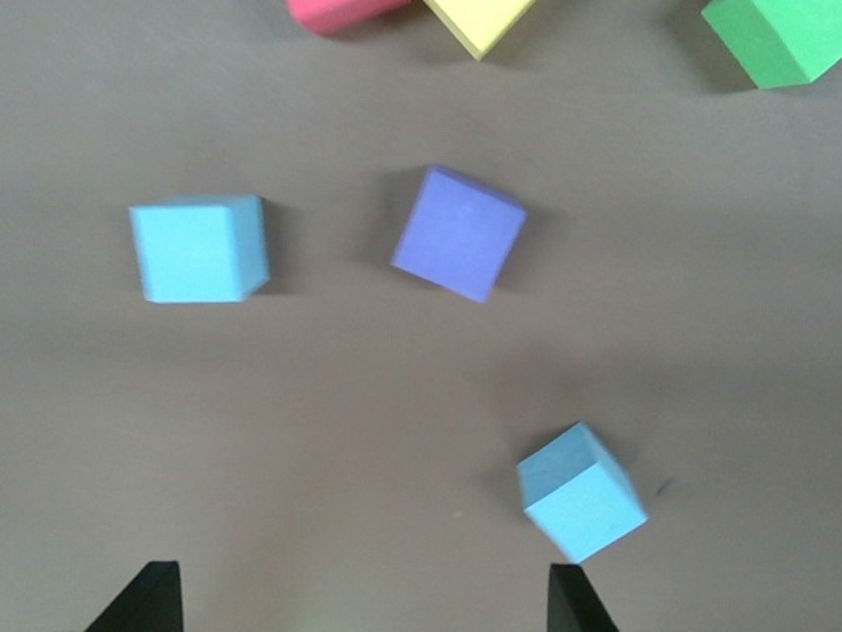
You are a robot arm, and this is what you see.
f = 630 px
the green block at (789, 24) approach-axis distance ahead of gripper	6.8 in
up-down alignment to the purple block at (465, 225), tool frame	up 4.9 in
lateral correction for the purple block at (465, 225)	right
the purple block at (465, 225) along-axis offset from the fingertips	8.3 in
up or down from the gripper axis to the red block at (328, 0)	up
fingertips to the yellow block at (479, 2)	right 2.0 in, then up 9.3 in, then forward 7.1 in
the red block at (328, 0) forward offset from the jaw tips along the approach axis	7.3 in
